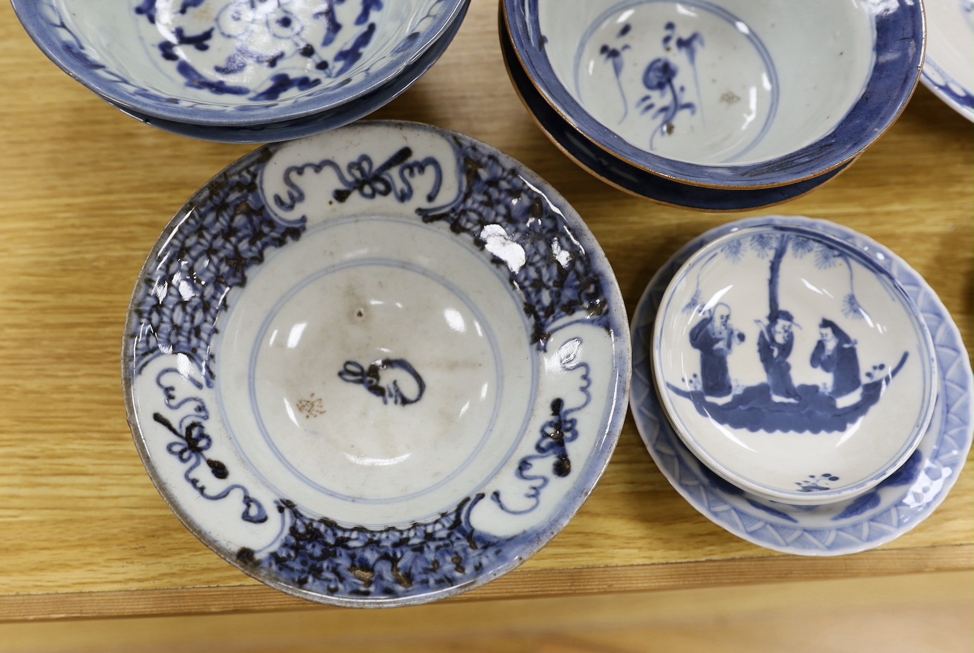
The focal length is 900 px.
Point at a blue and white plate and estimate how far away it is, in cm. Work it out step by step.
Location: (376, 364)
Edges: (127, 383), (626, 345)
Apparent span = √((626 - 127)² + (383 - 345)²) = 500 px
True span ≈ 21.0 cm
Distance from the camera = focal length · true span / apparent span = 900 · 21.0 / 500 = 37.8 cm
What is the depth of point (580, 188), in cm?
42.4
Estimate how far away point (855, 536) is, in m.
0.38
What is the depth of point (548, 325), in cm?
37.9
